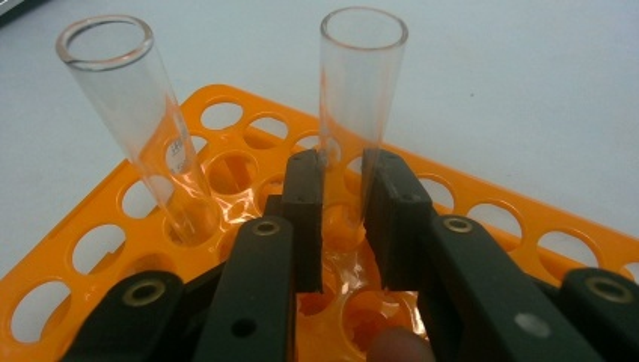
Query: the depth at the spot at pixel (332, 130)? I need it in mm. Roughly is fine.
Result: roughly 72 mm
Query: Quick one: depth of the spot at pixel (377, 109)? I need it in mm. Roughly is fine.
Result: roughly 66 mm
Query: Is the spot at pixel (288, 246) less than 100 mm out from the lens? Return a boolean.
Result: true
Query: Depth estimate for the rack @ (528, 219), please. I need it in mm. Roughly is fine.
Result: roughly 107 mm
Query: depth from camera for the spot at pixel (256, 153)
I need it in mm. Roughly is fine.
Result: roughly 126 mm
